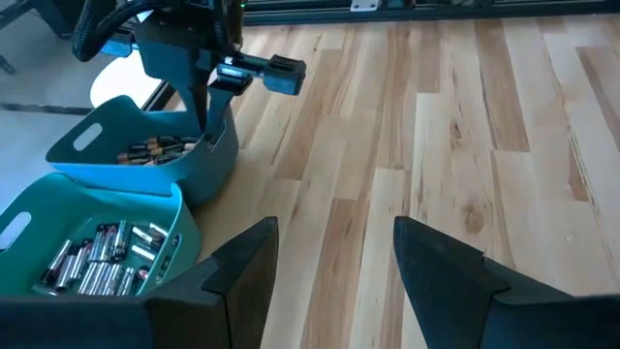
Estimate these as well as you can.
**If the image were rotated 180 degrees, which side would the silvery AA battery near (87, 280) be on, left or right?**
Right

**If the photo were mistakenly rotated 180 degrees and then flipped top-to-bottom, which side of centre would the silvery-grey battery near (128, 274) be on, left or right?**
Right

